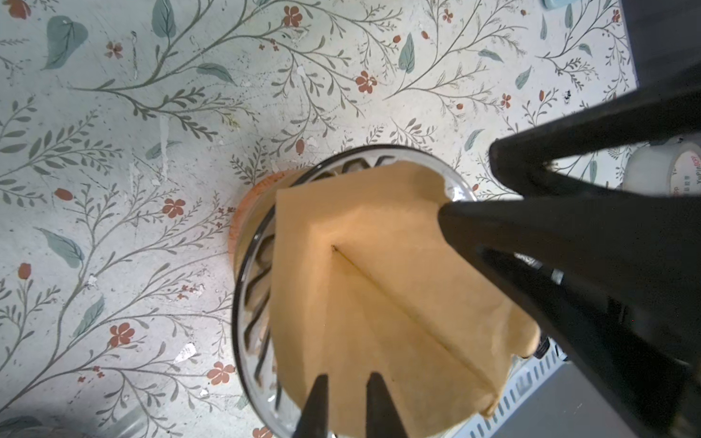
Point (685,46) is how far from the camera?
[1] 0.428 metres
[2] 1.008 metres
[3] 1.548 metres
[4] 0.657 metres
[1]
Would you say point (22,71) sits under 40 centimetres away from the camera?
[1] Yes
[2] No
[1]
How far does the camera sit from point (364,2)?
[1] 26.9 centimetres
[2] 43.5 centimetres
[1]
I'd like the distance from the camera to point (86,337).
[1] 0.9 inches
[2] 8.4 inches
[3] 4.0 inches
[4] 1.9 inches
[2]
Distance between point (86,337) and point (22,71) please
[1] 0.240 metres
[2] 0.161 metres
[2]
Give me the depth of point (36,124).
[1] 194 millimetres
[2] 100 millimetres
[1]
